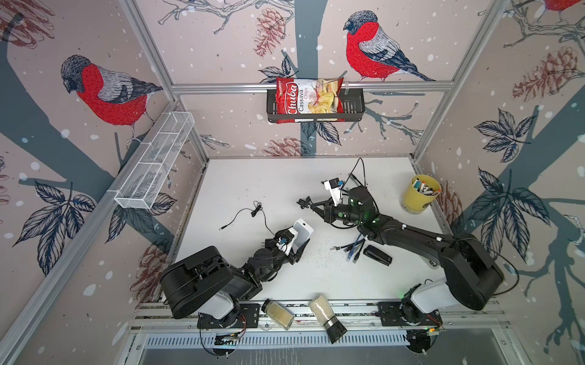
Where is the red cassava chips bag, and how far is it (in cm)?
(294, 95), 90.6 cm
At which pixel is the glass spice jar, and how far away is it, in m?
(285, 319), 0.702 m
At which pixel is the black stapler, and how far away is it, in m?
(371, 251), 0.856 m
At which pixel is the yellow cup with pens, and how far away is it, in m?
(422, 189), 0.937 m
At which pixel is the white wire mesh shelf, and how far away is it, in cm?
(147, 176), 74.6 cm
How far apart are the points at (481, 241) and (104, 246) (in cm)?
127.2
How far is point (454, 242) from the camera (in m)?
0.482
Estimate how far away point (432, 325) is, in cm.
71.9
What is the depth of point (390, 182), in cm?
113.1
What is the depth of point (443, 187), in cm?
106.2
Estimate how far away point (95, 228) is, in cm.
57.1
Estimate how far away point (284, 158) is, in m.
1.301
